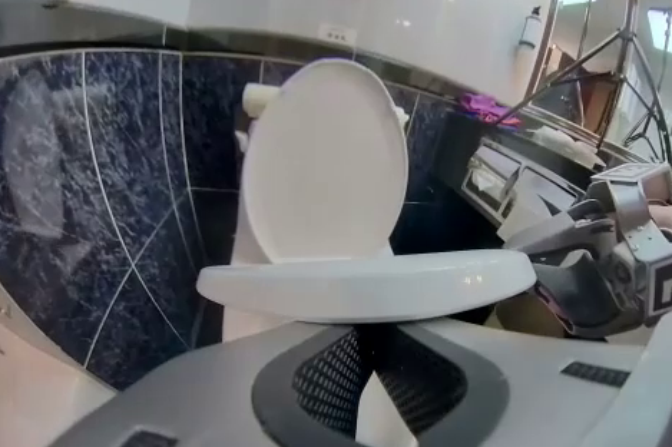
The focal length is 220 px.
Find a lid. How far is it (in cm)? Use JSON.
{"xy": [327, 164], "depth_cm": 44.6}
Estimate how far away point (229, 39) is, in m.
0.426
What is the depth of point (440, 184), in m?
0.843
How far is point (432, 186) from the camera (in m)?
0.839
